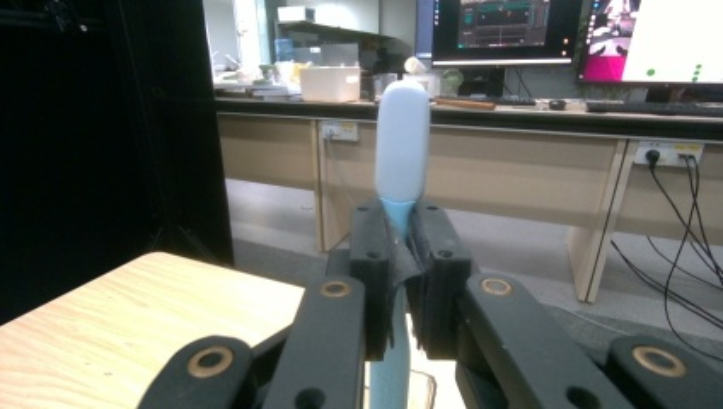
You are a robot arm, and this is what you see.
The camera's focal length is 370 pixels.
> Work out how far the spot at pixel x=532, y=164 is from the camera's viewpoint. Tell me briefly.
1.2 m from the camera.
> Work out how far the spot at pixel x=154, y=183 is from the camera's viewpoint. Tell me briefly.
1.3 m from the camera.
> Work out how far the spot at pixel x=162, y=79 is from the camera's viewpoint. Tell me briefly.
1.2 m from the camera.
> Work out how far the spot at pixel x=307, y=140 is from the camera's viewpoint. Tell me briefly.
1.6 m from the camera.
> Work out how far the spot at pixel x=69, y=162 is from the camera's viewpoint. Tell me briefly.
1.1 m from the camera.
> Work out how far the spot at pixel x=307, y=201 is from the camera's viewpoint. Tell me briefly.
2.4 m from the camera.
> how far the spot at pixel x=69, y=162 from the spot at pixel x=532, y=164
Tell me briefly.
roughly 1.5 m
